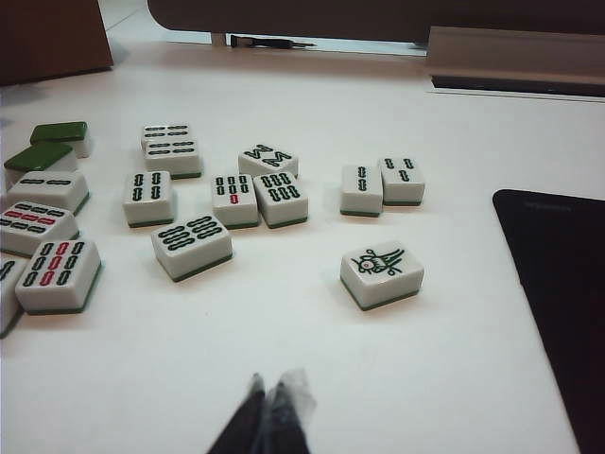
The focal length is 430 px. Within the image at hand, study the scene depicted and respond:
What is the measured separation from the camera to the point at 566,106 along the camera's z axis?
542 mm

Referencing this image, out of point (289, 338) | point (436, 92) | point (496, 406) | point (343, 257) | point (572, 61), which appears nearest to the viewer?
point (496, 406)

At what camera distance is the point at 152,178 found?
1.100 ft

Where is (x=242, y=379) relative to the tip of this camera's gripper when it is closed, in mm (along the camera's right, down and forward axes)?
(-27, 42, 131)

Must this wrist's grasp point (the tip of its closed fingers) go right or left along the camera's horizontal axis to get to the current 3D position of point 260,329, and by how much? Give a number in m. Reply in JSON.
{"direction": "left", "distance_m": 0.020}

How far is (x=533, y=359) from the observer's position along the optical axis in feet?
0.795

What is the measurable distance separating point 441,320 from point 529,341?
0.050 meters

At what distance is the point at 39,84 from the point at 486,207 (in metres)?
0.543

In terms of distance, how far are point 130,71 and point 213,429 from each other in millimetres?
530

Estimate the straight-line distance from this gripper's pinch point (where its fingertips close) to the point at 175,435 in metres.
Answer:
0.134

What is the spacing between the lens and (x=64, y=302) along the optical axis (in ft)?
0.817

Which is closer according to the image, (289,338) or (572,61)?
(289,338)

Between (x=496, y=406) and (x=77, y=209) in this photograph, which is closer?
(x=496, y=406)

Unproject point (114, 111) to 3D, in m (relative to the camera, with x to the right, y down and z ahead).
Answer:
(-0.220, -0.131, 0.484)

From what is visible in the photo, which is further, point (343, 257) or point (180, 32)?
point (180, 32)

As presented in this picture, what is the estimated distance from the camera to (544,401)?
0.729ft

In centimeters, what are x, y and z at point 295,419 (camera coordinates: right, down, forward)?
(-0.7, 9.3, 20.9)

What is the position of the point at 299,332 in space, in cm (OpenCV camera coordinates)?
(-0.7, 6.1, 25.1)

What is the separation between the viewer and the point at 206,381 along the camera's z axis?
0.224 meters

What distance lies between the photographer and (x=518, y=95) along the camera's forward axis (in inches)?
22.33

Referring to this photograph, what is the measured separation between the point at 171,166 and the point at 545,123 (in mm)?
419

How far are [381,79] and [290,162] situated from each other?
0.975ft

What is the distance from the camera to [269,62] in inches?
25.08

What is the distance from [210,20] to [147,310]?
21.70 inches

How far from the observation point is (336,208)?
1.150 feet

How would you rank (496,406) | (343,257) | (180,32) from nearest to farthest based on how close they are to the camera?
(496,406) → (343,257) → (180,32)

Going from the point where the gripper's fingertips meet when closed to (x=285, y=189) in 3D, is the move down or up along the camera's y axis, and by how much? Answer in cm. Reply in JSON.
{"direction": "up", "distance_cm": 6.8}
